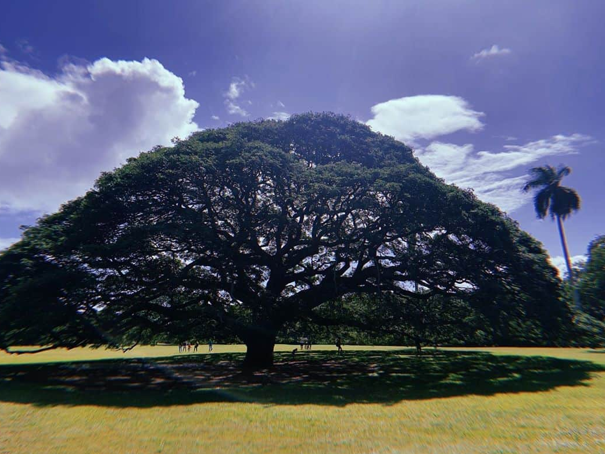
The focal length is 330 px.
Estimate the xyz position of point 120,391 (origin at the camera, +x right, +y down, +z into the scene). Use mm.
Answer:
(-7049, 6355, 12962)

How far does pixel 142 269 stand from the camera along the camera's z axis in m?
16.5

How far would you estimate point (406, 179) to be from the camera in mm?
15939

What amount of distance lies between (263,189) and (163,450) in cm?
1270

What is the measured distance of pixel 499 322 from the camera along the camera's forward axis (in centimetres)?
1541

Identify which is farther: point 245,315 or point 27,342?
point 245,315

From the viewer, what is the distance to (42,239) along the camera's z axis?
17.7 m

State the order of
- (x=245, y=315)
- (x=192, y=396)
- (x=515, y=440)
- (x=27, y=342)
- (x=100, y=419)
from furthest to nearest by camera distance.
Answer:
(x=245, y=315), (x=27, y=342), (x=192, y=396), (x=100, y=419), (x=515, y=440)

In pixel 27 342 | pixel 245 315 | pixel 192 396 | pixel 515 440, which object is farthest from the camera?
pixel 245 315

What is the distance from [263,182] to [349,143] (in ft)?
19.7

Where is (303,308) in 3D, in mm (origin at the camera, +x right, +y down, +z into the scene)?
(42, 4494, 18288)

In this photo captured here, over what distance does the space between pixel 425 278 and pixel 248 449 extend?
42.6 ft

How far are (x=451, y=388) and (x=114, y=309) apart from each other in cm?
1551

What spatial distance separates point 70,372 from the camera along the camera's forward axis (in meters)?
19.4

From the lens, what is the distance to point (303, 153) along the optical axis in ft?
64.6

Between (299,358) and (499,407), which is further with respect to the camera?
(299,358)

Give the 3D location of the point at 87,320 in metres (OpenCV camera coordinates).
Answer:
(-10.33, 4.46, 16.12)

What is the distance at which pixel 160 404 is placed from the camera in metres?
10.5

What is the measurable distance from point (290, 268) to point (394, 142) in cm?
1036

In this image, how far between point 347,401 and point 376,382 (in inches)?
165

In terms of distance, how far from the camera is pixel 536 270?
1587 cm

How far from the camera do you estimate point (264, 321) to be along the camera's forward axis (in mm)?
18281

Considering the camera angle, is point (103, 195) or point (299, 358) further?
point (299, 358)
